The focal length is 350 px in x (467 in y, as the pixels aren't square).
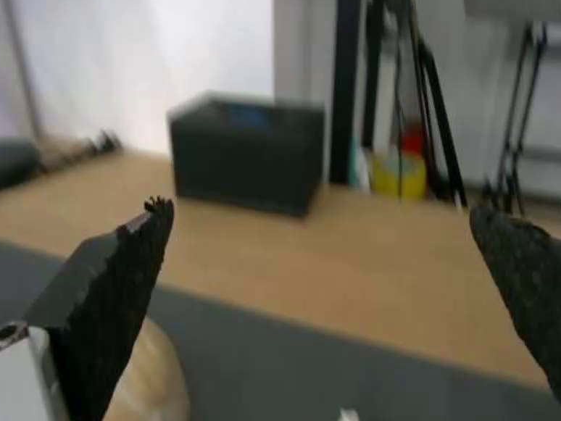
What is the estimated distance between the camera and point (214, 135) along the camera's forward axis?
18.69 inches

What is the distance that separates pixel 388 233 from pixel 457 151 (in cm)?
238.6

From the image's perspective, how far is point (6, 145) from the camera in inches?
24.76

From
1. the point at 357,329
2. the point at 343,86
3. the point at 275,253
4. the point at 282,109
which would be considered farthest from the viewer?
the point at 343,86

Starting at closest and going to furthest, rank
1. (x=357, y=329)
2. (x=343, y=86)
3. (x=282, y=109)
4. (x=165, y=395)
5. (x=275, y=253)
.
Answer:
(x=165, y=395) < (x=357, y=329) < (x=275, y=253) < (x=282, y=109) < (x=343, y=86)

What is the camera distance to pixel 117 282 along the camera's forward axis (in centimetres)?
8.9

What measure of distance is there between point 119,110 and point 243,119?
12.46 inches

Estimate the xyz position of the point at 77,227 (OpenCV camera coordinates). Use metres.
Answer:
(-0.266, 0.016, 0.472)

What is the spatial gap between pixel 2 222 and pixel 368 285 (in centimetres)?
48.1

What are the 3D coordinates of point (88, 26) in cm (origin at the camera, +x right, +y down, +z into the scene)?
(-34.6, -25.0, 64.7)

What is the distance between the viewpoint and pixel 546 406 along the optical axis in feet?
0.871

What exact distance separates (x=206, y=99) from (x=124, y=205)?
179 millimetres

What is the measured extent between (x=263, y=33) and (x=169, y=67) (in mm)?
182

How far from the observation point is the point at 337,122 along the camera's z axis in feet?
2.217

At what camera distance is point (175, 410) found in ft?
0.765

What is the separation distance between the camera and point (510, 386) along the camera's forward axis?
0.279m

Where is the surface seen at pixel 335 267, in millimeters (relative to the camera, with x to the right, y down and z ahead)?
(64, 49, 405)

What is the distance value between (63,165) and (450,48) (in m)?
2.424

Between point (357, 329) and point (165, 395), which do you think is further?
point (357, 329)

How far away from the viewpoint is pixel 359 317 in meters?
0.343

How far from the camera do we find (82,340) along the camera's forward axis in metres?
0.076

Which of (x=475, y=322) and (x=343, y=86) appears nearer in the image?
(x=475, y=322)
